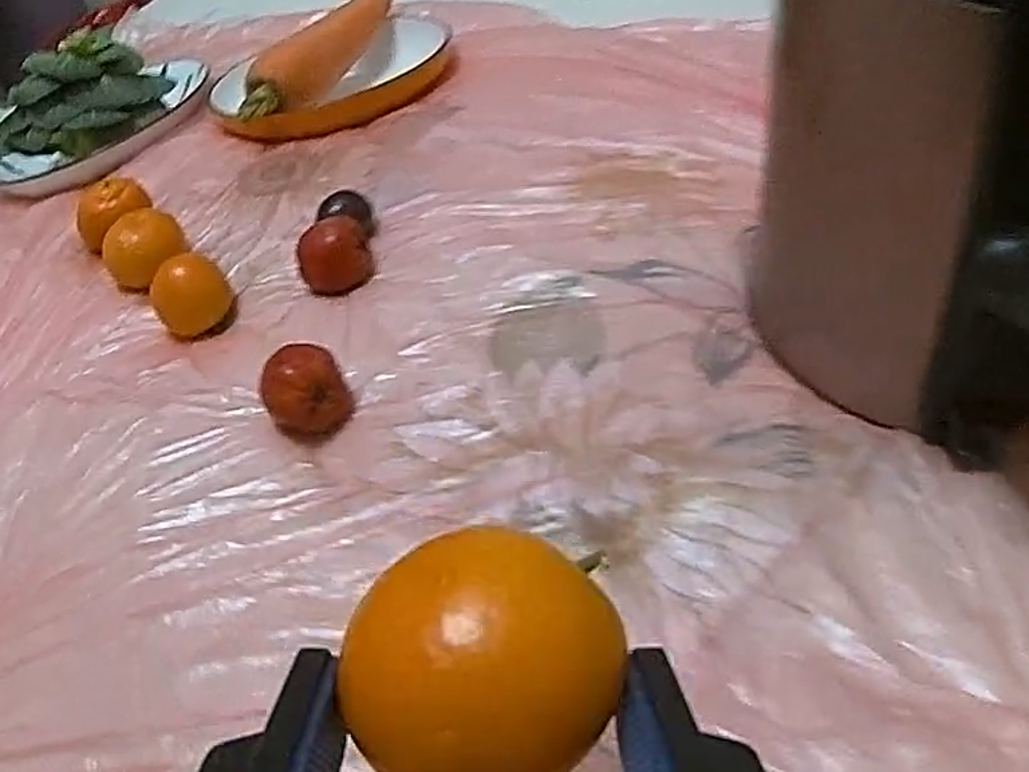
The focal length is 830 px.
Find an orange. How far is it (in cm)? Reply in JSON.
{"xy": [484, 669], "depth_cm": 9.9}
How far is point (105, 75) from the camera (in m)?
0.49
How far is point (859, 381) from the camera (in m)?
0.27
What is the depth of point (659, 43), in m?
0.47
